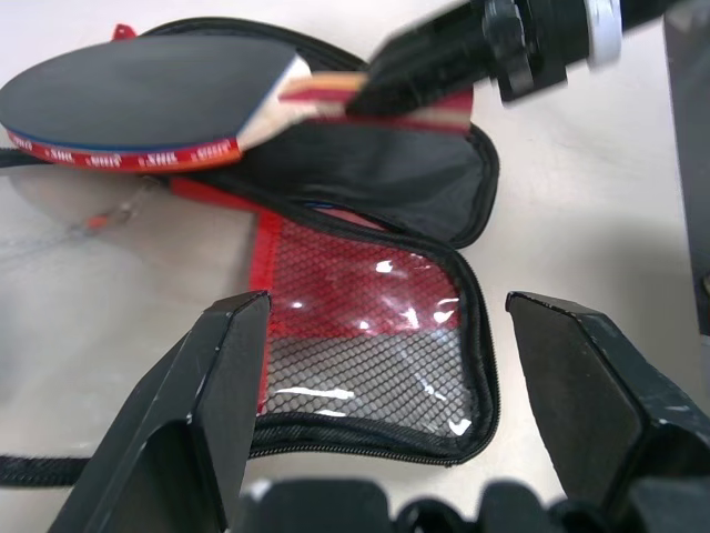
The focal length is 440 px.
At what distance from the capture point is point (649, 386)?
0.063m

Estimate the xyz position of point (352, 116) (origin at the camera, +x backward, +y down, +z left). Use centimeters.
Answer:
(-21.2, -7.4, 0.1)

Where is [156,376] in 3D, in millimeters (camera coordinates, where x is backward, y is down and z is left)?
(-66, 16, 30)

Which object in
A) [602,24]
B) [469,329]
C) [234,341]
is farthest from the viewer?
[469,329]

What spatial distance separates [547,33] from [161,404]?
179 mm

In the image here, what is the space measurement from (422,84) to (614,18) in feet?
0.239

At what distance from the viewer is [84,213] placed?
0.236 m

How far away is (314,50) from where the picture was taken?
1.063ft

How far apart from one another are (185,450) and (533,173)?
0.943 feet

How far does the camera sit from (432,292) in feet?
0.758

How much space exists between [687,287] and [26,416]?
346mm

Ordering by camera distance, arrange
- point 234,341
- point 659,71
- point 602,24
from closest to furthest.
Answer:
point 234,341
point 602,24
point 659,71

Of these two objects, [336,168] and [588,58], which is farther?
[336,168]

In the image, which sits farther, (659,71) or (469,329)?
(659,71)

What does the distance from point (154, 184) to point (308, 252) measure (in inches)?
4.07

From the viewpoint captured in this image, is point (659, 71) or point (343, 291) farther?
point (659, 71)

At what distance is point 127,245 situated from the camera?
22.8cm

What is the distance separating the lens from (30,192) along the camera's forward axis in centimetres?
24.1

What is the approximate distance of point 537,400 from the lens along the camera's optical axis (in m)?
0.090

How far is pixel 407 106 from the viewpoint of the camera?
194 mm

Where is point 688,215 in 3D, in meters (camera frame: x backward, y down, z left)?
(-0.285, -0.035, -0.221)

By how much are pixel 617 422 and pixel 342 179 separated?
0.217 meters

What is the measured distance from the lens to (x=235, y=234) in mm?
242
